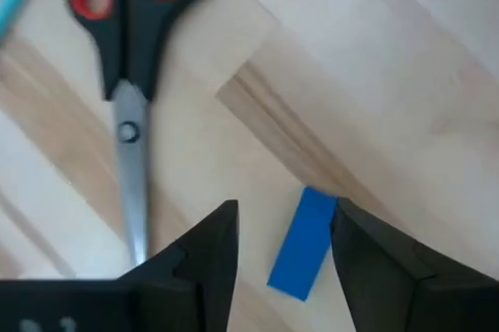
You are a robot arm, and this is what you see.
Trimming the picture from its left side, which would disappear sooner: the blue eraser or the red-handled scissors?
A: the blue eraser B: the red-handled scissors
B: the red-handled scissors
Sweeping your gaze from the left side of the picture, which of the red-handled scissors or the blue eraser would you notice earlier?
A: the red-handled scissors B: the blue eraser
A: the red-handled scissors
